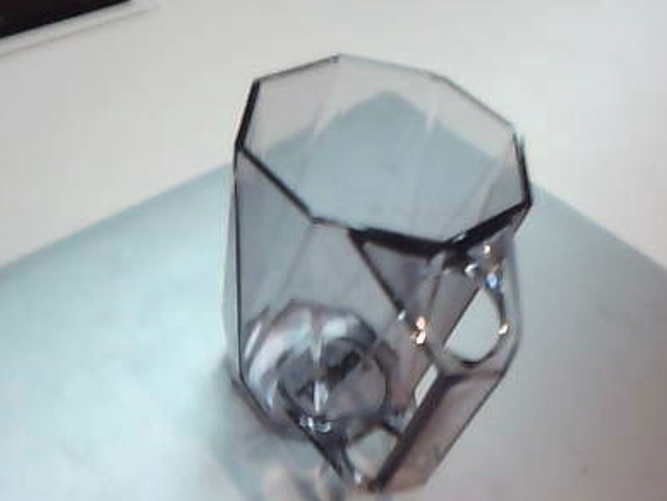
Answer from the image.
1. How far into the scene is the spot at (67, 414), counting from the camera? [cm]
About 24.4 centimetres from the camera.
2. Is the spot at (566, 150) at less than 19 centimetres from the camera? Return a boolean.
false
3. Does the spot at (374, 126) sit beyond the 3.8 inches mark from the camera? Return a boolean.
true
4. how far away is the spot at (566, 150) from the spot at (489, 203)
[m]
The distance is about 0.248 metres.
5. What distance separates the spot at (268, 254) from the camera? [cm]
20.7 centimetres or so.
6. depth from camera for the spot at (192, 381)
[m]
I'd say 0.262 metres.
